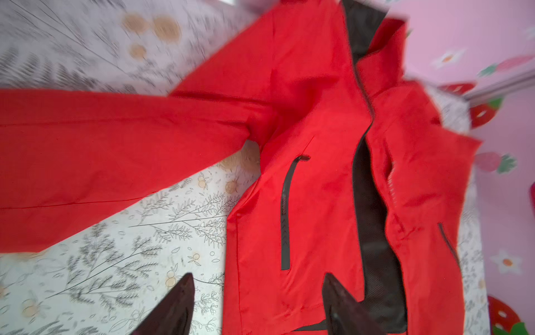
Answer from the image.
the red jacket side relative to gripper (left/right):
Right
the red jacket observed depth:
14 in
